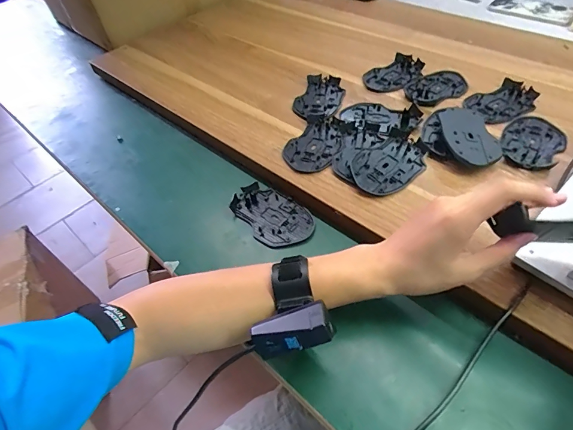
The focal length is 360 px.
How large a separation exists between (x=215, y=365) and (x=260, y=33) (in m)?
0.890

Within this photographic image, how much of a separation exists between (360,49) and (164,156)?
0.408 metres

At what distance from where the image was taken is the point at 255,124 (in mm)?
568

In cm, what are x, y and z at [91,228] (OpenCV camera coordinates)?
(-84.2, 5.8, 157.3)

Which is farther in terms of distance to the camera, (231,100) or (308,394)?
(231,100)

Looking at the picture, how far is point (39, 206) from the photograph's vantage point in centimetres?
162.5

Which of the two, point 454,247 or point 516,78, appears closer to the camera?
point 454,247

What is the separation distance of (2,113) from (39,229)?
0.627m

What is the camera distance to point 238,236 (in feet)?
1.545

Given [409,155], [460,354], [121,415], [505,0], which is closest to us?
[460,354]

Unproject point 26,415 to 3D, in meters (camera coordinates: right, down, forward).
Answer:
(-0.177, 0.136, 0.248)

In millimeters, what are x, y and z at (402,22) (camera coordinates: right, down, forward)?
(245, -408, 774)

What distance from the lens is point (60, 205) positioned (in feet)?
5.281

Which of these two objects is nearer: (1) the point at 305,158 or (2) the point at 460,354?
(2) the point at 460,354

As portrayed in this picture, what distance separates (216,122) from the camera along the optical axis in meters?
0.583

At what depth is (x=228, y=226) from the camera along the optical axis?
0.484m

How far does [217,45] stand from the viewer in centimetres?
74.6

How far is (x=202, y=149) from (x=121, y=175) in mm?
129

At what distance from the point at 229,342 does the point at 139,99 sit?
0.527m

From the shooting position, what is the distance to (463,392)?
0.323 meters

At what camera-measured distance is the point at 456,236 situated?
29.9 centimetres

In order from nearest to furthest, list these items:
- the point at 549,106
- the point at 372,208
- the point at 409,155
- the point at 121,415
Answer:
the point at 372,208 → the point at 409,155 → the point at 549,106 → the point at 121,415

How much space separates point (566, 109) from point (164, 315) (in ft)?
2.006
